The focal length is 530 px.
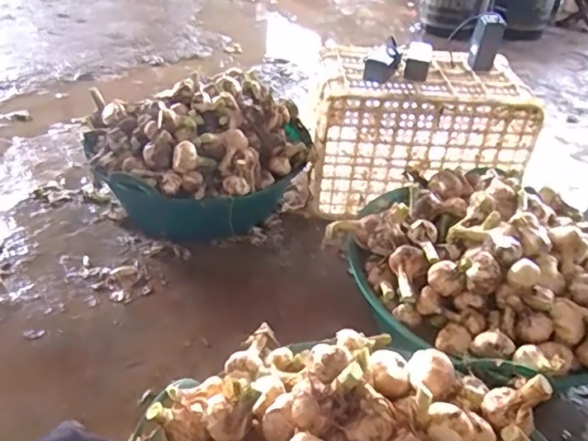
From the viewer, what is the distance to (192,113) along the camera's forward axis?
1.163 metres

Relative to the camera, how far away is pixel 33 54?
216.1 cm

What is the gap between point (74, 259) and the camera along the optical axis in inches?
46.55

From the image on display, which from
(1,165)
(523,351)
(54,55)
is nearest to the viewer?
(523,351)

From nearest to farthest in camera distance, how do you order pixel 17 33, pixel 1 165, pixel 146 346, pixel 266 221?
pixel 146 346 < pixel 266 221 < pixel 1 165 < pixel 17 33

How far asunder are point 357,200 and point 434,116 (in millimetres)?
263

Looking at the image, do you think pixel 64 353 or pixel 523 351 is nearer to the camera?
pixel 523 351

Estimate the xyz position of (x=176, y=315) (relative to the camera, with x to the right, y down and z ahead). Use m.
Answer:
(-0.238, 0.191, 1.080)

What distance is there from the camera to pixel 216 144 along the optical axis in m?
1.161

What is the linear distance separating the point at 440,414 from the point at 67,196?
113.8 centimetres

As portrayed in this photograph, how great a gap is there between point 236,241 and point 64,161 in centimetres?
62.6

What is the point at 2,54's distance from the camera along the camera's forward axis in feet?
6.965

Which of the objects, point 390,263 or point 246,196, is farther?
point 246,196

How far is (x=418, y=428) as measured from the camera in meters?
0.566

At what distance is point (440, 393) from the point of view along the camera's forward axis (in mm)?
612

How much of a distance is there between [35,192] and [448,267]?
1.076 meters

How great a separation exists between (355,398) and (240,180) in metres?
0.615

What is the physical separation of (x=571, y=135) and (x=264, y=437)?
172.1cm

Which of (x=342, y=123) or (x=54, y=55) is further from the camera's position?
(x=54, y=55)

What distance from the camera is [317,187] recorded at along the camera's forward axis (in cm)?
127.2

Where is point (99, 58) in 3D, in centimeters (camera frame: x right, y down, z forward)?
(-80.4, -67.1, 221.2)

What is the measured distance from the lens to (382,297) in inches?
35.72

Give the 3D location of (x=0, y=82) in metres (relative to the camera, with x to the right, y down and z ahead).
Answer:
(-1.062, -0.497, 1.934)
